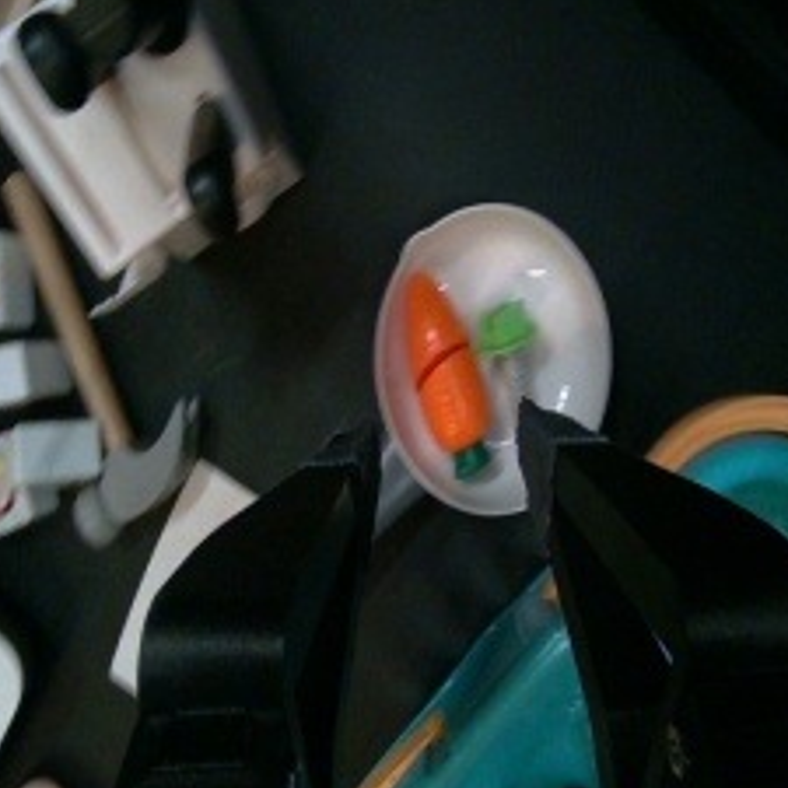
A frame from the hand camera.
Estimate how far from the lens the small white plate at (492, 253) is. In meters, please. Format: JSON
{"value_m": 0.287}

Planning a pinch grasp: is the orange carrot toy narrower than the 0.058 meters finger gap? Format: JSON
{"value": true}

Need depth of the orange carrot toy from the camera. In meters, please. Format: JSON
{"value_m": 0.272}

